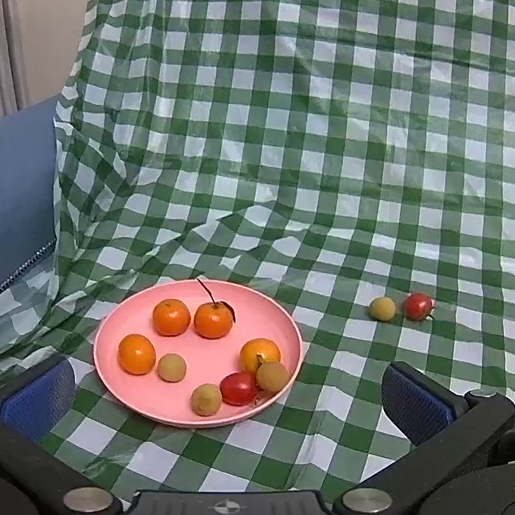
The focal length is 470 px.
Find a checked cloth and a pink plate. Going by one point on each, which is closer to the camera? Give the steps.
Checked cloth: at (424, 112), depth ≈ 64.3 cm
Pink plate: at (113, 334), depth ≈ 46.2 cm
Compare the depths: 46.2 < 64.3
Answer: pink plate
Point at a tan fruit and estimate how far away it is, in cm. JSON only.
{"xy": [381, 308], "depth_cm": 49.7}
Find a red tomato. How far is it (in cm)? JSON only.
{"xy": [417, 306], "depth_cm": 49.1}
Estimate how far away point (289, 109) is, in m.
0.692
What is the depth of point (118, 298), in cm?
53.2
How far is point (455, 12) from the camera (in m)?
0.599
